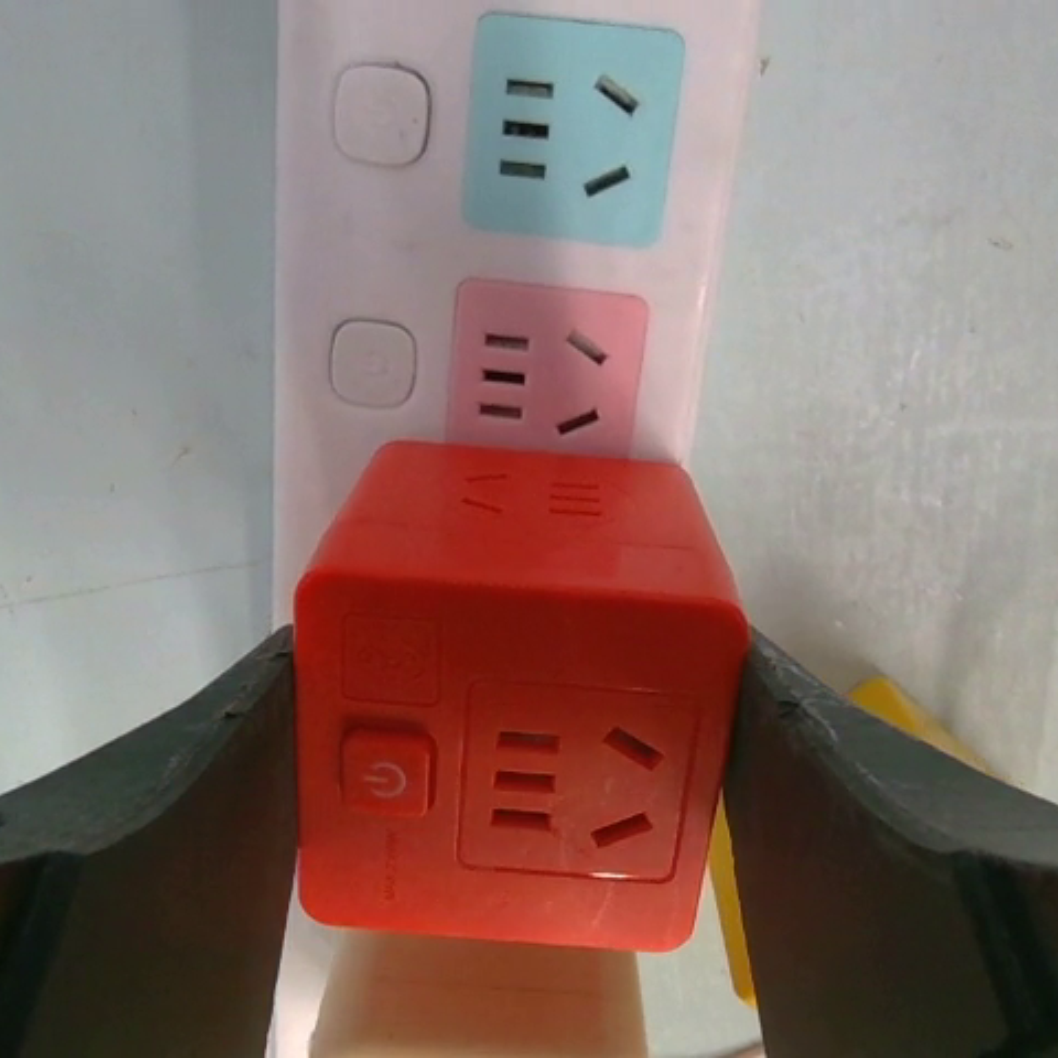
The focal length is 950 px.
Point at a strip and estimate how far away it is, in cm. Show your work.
Pixel: (351, 221)
Edge pixels: (277, 309), (704, 313)
Apparent size = √((704 - 277)² + (313 - 309)²) = 427 px
Real size ≈ 7.5 cm
Distance = focal length · real size / apparent size = 950 · 7.5 / 427 = 16.7 cm
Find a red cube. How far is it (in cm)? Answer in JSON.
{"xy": [519, 695], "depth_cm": 12.1}
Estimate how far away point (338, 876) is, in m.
0.130
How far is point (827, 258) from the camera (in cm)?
19.0
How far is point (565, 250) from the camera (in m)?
0.160
